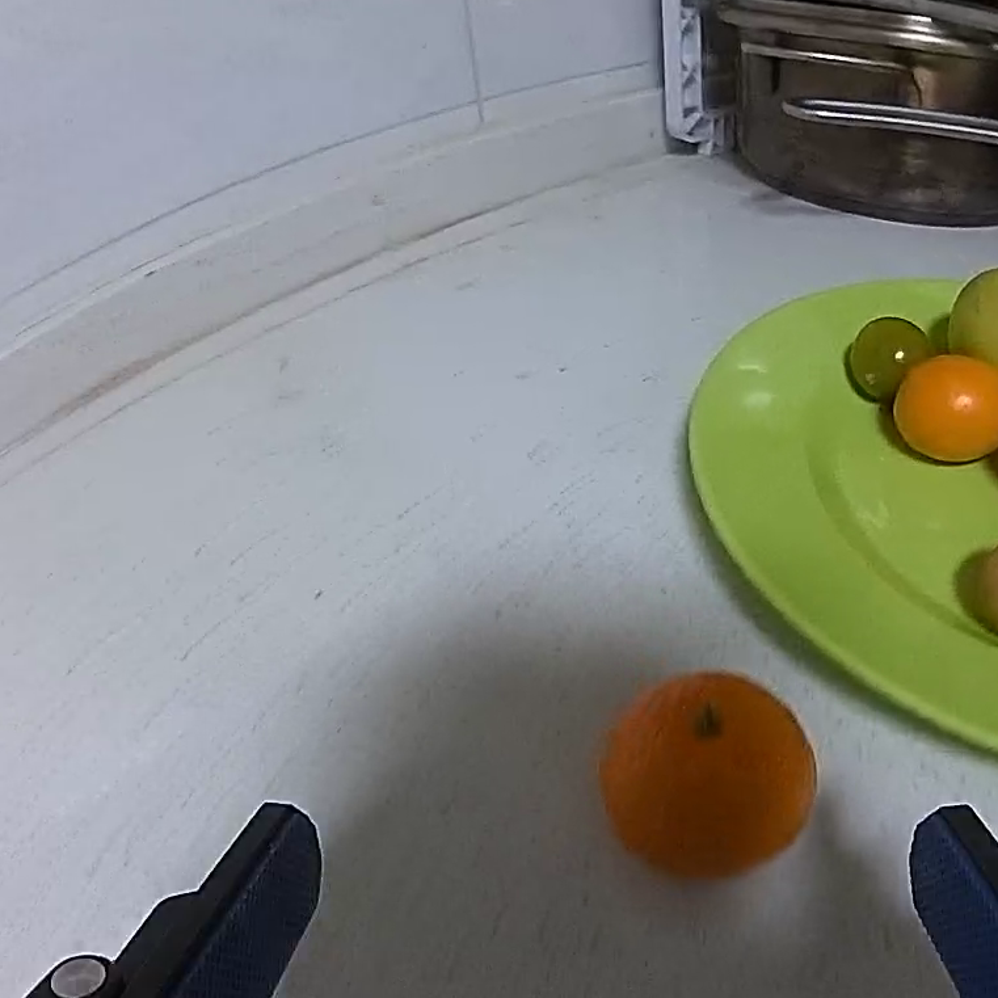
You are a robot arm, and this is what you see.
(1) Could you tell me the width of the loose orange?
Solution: My estimate is 1.6 in.
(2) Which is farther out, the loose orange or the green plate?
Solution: My answer is the green plate.
